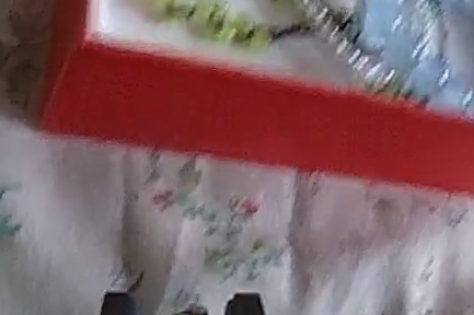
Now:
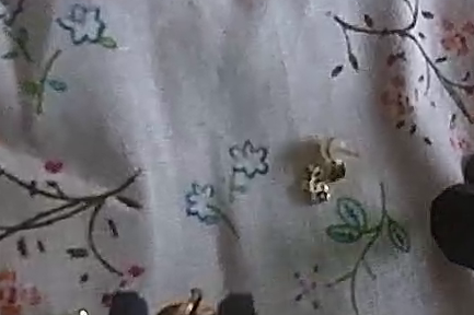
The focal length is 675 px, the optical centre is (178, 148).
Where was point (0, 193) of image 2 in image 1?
out of view
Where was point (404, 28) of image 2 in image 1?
out of view
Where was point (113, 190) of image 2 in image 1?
out of view
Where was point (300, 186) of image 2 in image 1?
out of view
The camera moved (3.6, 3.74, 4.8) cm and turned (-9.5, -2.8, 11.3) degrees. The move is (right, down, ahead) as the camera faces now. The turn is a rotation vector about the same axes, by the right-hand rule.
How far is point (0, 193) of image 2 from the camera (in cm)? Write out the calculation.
Match in image 1: out of view, so can't triangulate
Depth ≈ 13.3 cm
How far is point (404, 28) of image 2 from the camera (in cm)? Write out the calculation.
Match in image 1: out of view, so can't triangulate
Depth ≈ 16.3 cm
